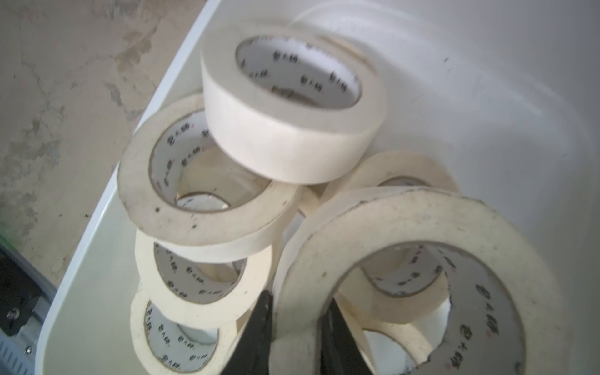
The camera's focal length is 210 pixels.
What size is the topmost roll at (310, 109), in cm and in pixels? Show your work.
True size ≈ 9.8 cm
Endpoints: (204, 88), (381, 123)
Size in the image = √((381 - 204)² + (123 - 88)²) = 180 px
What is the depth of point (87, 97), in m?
0.29
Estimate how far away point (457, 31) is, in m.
0.19
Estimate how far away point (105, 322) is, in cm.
20.0
